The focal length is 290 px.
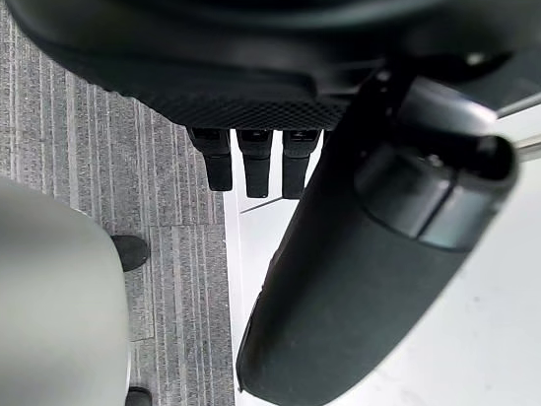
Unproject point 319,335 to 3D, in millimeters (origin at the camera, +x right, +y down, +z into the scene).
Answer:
(11, 28, 61)

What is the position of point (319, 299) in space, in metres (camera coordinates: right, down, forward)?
(0.010, 0.019, 0.057)

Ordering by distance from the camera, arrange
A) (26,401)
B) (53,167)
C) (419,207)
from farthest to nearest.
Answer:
(53,167)
(26,401)
(419,207)

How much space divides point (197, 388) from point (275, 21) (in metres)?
0.70

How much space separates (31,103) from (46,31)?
663 millimetres

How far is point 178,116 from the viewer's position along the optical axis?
81 mm

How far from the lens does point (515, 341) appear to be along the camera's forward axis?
0.490ft

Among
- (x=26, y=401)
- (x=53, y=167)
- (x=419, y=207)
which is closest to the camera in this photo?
(x=419, y=207)

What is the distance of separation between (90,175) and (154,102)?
596 mm

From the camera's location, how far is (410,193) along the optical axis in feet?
0.14

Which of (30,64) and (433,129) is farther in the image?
(30,64)

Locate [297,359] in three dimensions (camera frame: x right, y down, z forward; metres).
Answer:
(0.006, 0.036, 0.065)

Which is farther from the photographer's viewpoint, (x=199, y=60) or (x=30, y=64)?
(x=30, y=64)

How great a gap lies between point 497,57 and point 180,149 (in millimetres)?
657

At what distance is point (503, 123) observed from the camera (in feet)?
0.51

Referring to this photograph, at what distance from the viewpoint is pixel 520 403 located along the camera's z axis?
0.14 metres

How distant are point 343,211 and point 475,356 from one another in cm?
18.5

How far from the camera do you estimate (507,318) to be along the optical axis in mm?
154

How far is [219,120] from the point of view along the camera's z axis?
3.22 inches

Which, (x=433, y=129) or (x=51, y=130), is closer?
(x=433, y=129)

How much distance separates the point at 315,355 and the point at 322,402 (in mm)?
21

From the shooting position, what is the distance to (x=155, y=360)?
56.2cm

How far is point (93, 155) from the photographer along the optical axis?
582 millimetres
